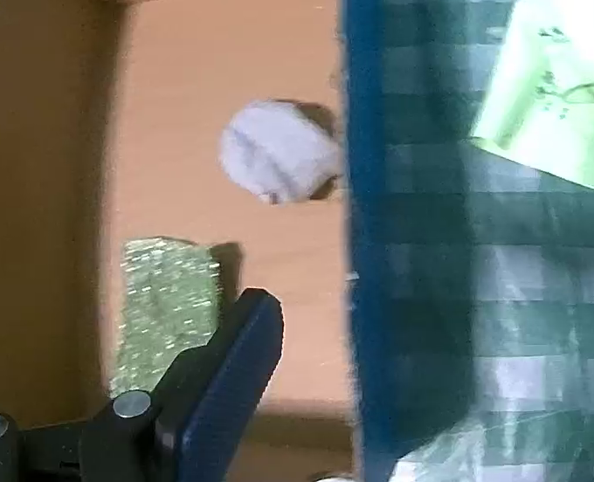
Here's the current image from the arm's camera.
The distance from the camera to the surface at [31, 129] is 31.8 cm.
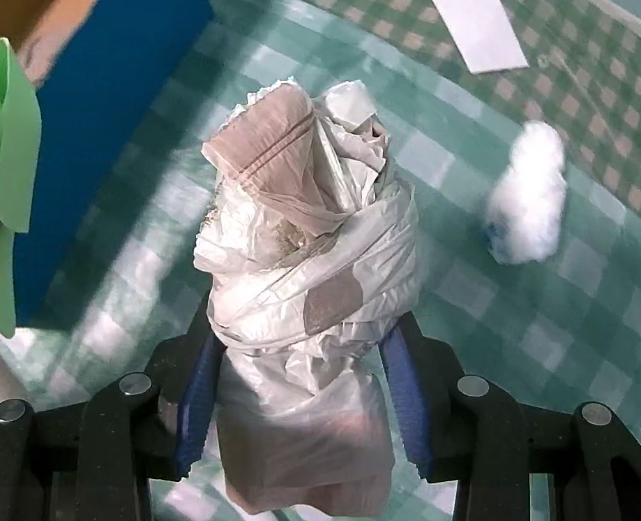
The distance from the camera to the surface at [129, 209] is 29.6 cm.
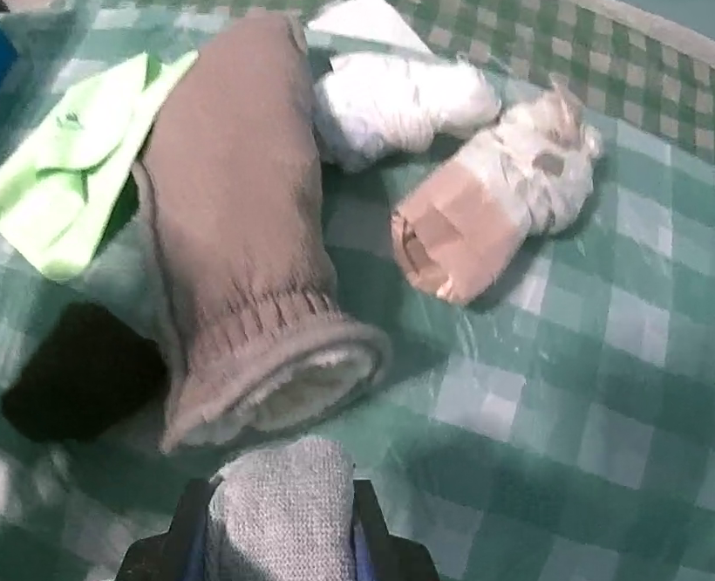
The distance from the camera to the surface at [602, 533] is 20.5 cm.
